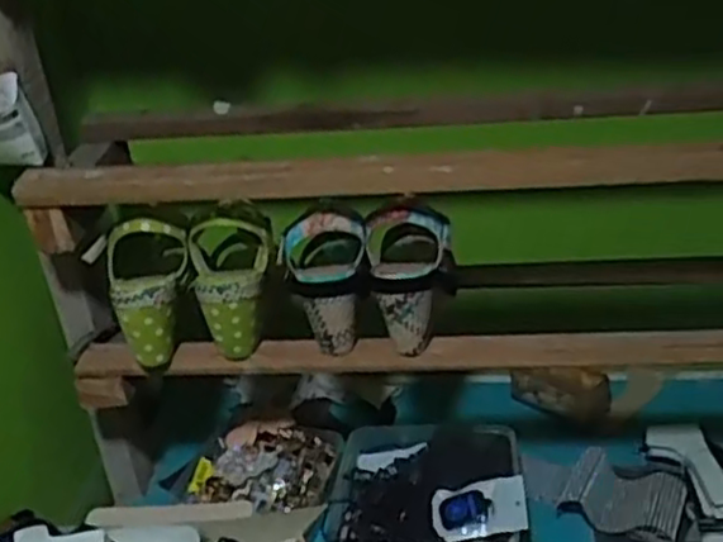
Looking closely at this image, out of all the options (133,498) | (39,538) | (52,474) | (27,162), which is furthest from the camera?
(133,498)

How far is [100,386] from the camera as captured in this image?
0.890 m

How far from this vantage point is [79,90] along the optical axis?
1.062m

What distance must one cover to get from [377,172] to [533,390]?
0.498 meters

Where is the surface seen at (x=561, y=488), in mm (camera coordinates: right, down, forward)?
(231, 251, 979)

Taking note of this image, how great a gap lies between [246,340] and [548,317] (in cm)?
41.8

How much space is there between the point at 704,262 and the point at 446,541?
44.9cm

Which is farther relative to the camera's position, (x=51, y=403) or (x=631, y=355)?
(x=51, y=403)

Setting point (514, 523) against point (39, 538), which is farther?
point (514, 523)

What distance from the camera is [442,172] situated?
0.762m

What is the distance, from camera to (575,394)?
1.106 metres

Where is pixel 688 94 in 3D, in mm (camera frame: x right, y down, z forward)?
(346, -187, 893)

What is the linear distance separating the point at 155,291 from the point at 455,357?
295 millimetres

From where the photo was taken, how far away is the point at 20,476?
0.902 meters

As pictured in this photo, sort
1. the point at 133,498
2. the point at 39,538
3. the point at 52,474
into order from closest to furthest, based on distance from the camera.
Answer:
the point at 39,538 → the point at 52,474 → the point at 133,498

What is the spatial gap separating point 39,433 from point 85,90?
41.8 centimetres

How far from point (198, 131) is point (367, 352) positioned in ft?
1.062

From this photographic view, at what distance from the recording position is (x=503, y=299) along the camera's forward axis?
3.388ft

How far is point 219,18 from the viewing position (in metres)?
1.233

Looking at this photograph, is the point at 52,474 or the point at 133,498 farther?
the point at 133,498

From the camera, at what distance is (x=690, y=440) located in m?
1.004

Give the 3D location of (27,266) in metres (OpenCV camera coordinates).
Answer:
(-0.357, -0.005, 0.929)

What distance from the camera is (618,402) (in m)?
1.156
